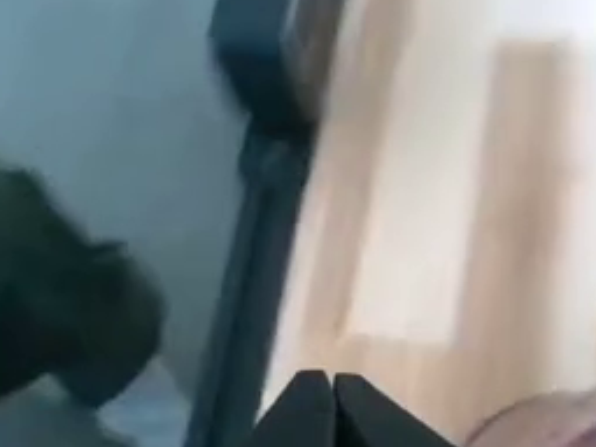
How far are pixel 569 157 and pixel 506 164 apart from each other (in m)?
0.019

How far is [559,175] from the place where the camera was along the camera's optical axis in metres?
0.237

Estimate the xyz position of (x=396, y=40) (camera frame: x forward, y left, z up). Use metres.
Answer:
(0.267, -0.033, 0.062)

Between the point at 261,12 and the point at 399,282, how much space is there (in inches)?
3.49

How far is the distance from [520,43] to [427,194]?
6.2cm

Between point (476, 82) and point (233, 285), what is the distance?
103mm

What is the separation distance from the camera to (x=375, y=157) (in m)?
0.251

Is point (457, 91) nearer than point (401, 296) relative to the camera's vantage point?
No

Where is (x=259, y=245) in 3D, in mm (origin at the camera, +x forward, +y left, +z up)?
(244, 13, -7)

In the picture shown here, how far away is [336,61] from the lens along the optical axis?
268mm

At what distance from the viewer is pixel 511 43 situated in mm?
258

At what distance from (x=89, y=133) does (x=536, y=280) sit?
2.677 ft

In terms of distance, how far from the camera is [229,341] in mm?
234

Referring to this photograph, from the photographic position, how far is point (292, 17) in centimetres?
22.1

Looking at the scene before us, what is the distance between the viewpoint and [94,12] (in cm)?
103.2

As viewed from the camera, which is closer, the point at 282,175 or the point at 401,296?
the point at 401,296

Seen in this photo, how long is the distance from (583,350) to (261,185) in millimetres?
111

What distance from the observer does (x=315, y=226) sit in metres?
0.245

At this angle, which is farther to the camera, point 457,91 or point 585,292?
point 457,91

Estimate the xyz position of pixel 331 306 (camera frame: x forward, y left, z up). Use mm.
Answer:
(233, -10, -26)

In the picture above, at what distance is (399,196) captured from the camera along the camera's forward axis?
0.243 meters
